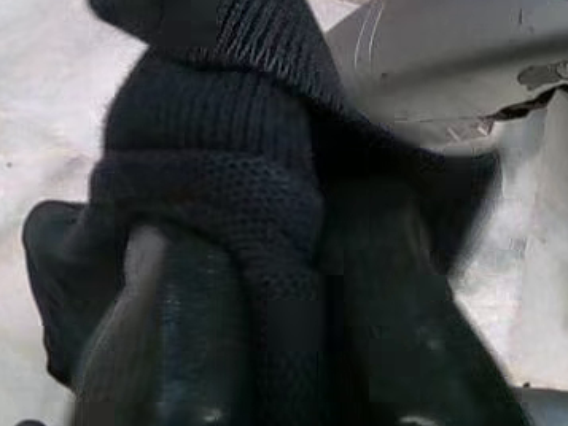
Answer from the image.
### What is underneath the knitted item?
A pale, whitish surface

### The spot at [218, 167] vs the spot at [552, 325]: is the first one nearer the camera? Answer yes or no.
Yes.

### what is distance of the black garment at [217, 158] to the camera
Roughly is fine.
Roughly 7 cm.

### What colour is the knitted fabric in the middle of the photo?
The knitted fabric is black, or a very dark navy.

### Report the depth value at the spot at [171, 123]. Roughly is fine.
Looks like 8 cm.

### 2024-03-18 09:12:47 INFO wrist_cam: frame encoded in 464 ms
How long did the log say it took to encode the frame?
The log says the frame was encoded in 464 ms.

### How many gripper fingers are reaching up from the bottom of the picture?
There are two gripper fingers.

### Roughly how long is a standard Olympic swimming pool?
An Olympic swimming pool is 50 metres long.

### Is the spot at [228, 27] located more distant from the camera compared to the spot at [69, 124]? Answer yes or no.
No.

